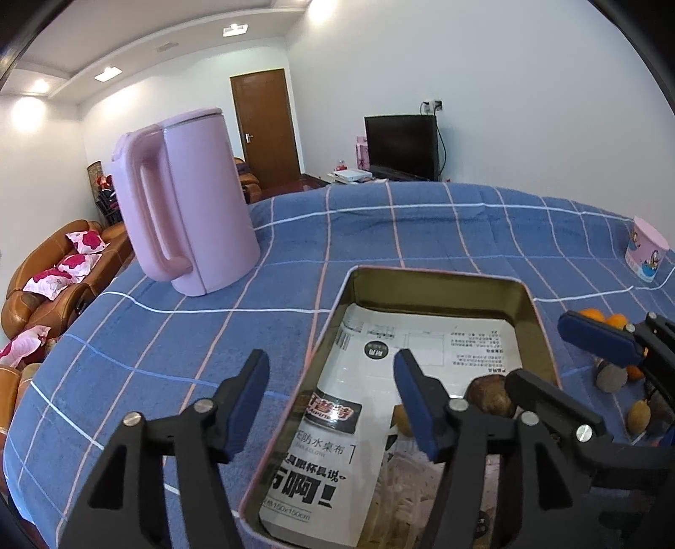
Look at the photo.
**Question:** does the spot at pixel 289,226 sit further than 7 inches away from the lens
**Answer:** yes

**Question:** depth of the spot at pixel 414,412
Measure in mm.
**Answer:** around 84 millimetres

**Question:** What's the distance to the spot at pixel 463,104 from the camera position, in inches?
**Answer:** around 42.1 inches

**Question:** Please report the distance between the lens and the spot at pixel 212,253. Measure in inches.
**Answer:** around 10.9 inches

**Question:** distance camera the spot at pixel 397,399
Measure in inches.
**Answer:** around 6.2 inches

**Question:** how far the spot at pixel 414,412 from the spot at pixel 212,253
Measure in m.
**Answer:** around 0.270 metres

